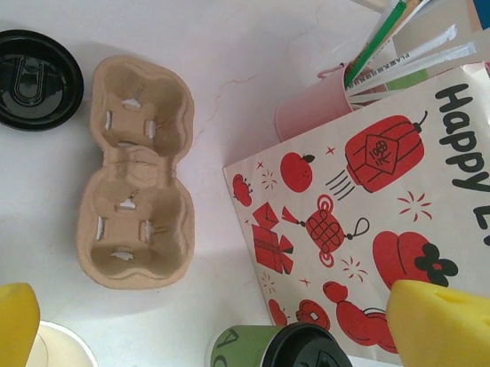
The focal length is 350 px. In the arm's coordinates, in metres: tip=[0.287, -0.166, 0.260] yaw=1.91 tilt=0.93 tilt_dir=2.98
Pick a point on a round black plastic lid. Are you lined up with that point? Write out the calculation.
Round black plastic lid: at (26, 79)
Going straight down, the gripper lands at: (52, 295)
Error right in the image ≈ -0.048 m
Error up in the image ≈ 0.185 m
Image right, in the arm's axes = (cos(yaw), sin(yaw)) = (cos(1.91), sin(1.91)) = (-0.333, 0.943)
Image up, in the arm's axes = (-sin(yaw), cos(yaw)) = (-0.943, -0.333)
Move = error right * image right + error up * image up = -0.048 * (-0.333, 0.943) + 0.185 * (-0.943, -0.333) = (-0.158, -0.107) m
Target = tip + move = (0.287, -0.166) + (-0.158, -0.107) = (0.129, -0.273) m
Length of the move = sqrt((-0.158)^2 + (-0.107)^2) = 0.191 m
Lined up (within 0.02 m)? 0.191 >= 0.02, so no
